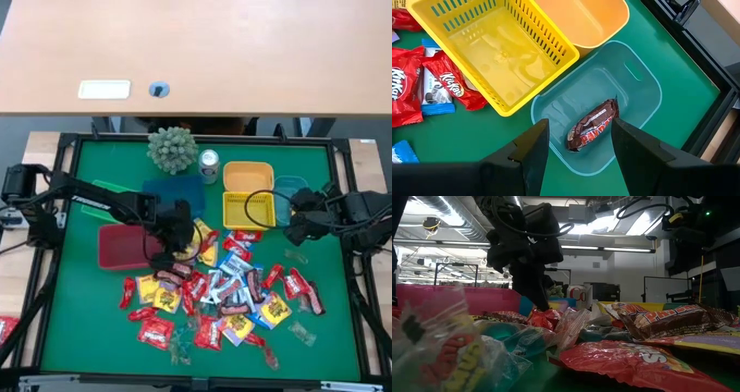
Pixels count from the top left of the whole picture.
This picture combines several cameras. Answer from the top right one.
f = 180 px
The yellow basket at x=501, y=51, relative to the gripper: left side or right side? Looks like left.
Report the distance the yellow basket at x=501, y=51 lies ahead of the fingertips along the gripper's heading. 15.4 centimetres or so.
